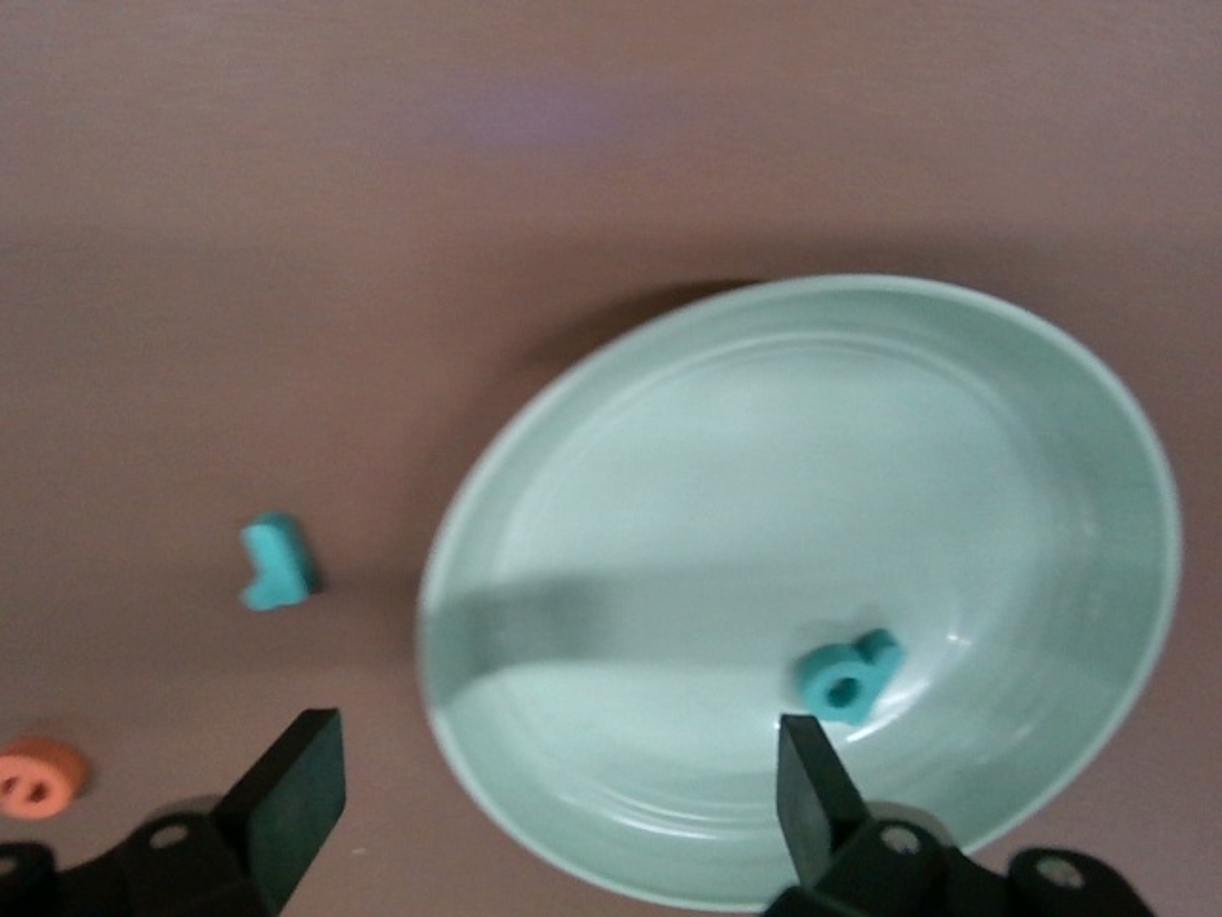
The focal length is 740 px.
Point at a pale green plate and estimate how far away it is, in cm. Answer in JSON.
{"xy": [631, 497], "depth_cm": 19.4}
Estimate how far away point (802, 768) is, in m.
0.126
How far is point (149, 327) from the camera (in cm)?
17.8
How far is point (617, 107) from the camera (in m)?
0.164
